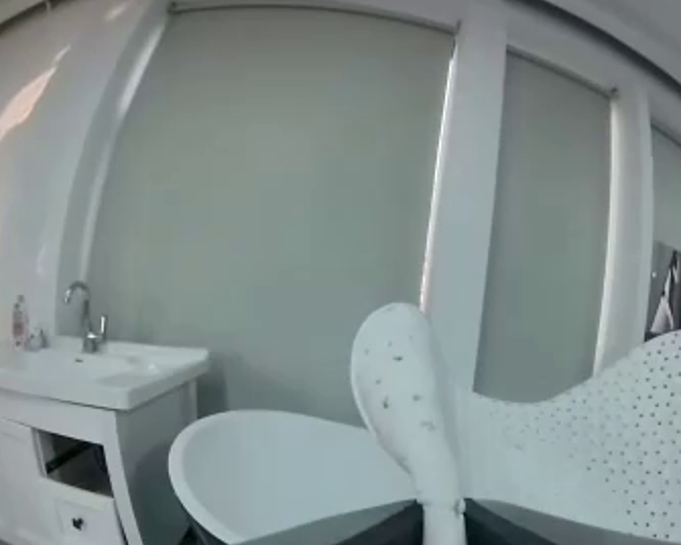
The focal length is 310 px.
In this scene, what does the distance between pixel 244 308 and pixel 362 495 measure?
0.851 m

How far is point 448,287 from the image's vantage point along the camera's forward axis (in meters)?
1.149

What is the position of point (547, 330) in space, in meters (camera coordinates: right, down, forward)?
(0.975, 0.244, 1.217)

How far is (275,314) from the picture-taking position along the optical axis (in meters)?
1.279

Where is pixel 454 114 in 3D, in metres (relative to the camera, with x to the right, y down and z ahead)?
(0.452, -0.716, 1.274)

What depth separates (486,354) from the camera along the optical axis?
1.220 m

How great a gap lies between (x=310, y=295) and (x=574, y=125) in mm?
1644

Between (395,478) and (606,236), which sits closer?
(395,478)

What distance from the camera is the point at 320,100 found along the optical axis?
1.397 metres

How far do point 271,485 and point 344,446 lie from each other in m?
0.288

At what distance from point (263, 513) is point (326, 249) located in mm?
966

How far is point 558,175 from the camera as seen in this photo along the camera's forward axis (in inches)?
51.84

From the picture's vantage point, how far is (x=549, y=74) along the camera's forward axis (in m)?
1.394

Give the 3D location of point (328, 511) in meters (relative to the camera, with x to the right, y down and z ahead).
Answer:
(-0.089, 0.758, 0.830)

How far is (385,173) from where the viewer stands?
4.384 feet

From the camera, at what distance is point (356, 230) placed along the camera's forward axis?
1.308 meters

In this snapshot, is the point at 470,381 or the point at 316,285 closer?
the point at 470,381

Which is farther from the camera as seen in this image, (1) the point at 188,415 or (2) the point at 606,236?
(2) the point at 606,236

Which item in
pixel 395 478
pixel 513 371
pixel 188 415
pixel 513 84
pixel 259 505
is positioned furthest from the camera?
pixel 513 84

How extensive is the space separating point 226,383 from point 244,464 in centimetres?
49.6

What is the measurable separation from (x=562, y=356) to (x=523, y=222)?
2.305ft

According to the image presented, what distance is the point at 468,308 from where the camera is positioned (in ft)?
3.688

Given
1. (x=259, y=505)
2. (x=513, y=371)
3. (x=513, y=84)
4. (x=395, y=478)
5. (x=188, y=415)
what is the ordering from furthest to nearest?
(x=513, y=84), (x=513, y=371), (x=188, y=415), (x=395, y=478), (x=259, y=505)
